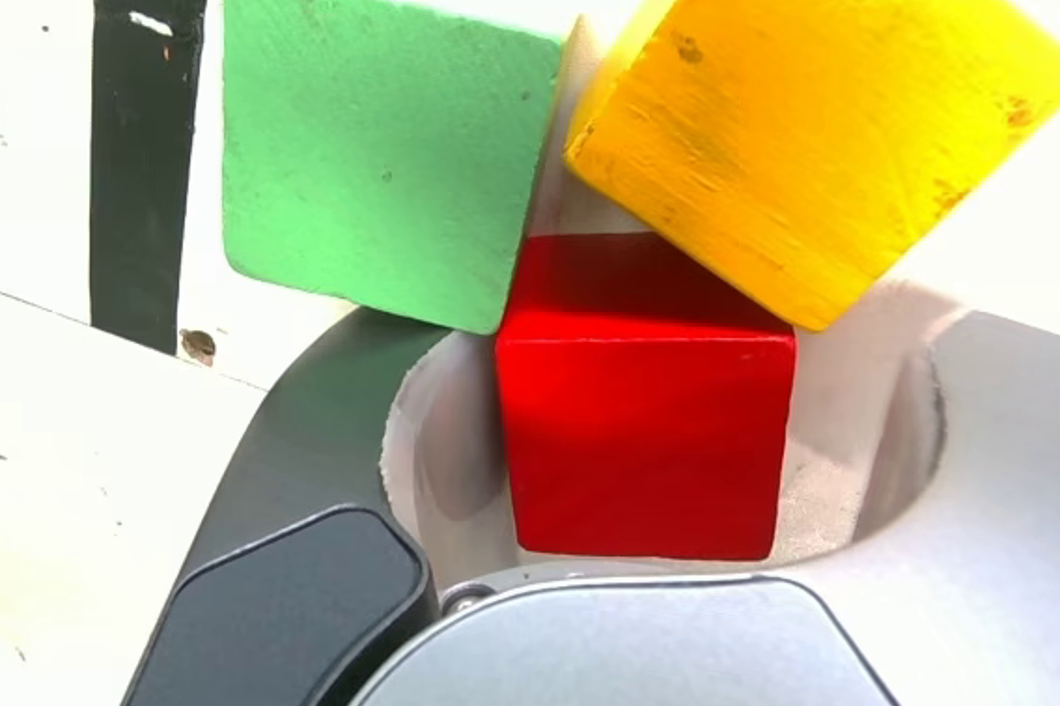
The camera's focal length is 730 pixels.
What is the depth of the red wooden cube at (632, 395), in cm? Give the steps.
Physical size ≈ 3.9 cm
Opposite edges: (499, 391), (790, 401)
Apparent size = √((790 - 499)² + (401 - 391)²) = 291 px
Depth = focal length × physical size / apparent size = 730 × 3.9 / 291 = 9.8 cm
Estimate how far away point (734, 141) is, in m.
0.080
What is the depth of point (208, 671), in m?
0.062
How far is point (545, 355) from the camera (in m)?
0.100
